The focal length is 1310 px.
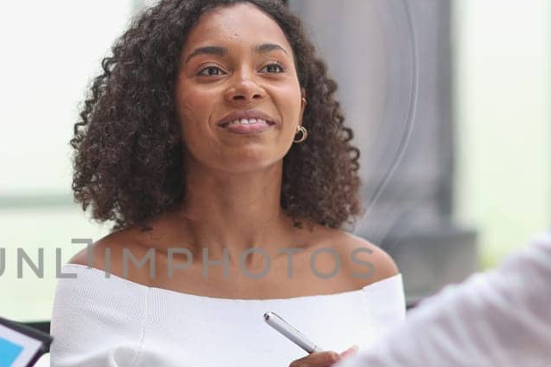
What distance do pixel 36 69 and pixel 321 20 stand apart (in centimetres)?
76

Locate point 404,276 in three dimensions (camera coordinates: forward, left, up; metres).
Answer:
(3.62, -0.35, -0.26)

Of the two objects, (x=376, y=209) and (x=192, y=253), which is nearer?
(x=192, y=253)

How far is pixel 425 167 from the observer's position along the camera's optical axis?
11.9 feet

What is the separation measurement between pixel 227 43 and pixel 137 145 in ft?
0.94

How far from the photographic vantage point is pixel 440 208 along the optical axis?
3642mm

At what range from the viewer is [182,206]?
2782mm

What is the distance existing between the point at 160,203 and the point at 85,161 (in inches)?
8.8

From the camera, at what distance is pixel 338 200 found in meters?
2.84

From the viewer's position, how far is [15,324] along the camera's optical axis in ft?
6.29

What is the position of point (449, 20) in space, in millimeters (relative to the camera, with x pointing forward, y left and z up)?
(3667, -472, 445)

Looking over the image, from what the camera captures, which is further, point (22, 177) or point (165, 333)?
point (22, 177)

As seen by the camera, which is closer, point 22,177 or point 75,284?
point 75,284

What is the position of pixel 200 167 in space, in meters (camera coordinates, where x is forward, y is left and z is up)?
(2.74, 0.16, 0.03)

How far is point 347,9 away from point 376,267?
1.02 meters

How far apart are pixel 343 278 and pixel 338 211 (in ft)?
0.62

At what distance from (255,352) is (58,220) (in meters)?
1.01

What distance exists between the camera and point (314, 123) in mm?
2911

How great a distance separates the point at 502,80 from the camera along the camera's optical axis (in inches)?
147

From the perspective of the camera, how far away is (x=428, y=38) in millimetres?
3644

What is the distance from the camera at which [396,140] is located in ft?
11.8
